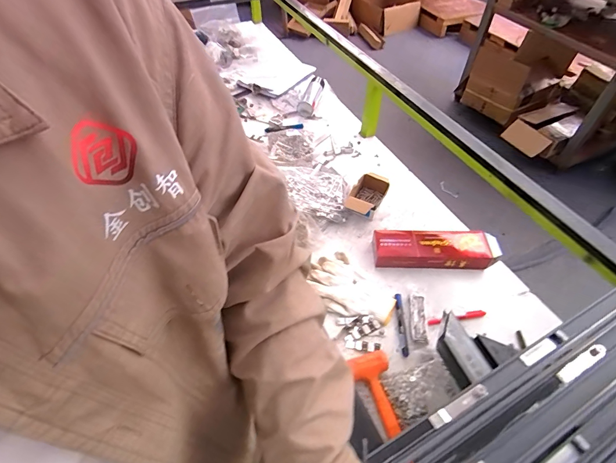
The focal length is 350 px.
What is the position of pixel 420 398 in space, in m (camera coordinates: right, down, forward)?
(0.211, 0.312, 0.648)

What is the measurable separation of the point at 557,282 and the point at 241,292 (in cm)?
169.8

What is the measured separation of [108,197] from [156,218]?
28 mm

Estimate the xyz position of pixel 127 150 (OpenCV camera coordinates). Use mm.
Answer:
(-97, -44, 187)

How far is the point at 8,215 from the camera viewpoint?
6.06 inches

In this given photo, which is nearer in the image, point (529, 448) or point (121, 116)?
point (121, 116)

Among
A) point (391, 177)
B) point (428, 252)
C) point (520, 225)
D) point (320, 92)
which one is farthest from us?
point (520, 225)

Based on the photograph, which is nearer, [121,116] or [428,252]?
[121,116]

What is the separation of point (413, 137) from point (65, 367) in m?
2.088

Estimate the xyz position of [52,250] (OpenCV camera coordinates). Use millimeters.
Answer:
(-123, 9, 166)

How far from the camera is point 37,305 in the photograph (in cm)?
16.7

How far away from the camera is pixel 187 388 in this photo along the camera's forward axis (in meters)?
0.311

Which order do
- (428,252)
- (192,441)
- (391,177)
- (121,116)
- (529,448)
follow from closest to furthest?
(121,116) → (192,441) → (529,448) → (428,252) → (391,177)

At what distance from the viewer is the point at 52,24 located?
154 millimetres

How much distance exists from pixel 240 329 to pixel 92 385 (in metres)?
0.129

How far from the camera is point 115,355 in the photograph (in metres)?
0.203

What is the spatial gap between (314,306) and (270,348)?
6.0 cm

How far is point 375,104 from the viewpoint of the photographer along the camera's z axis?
112.8cm

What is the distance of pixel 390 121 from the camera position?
2.112m

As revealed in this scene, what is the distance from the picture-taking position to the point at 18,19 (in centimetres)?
14.6

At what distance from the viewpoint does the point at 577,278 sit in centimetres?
147.5

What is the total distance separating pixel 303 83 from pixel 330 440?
1.408 m

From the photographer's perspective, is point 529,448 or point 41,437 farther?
point 529,448
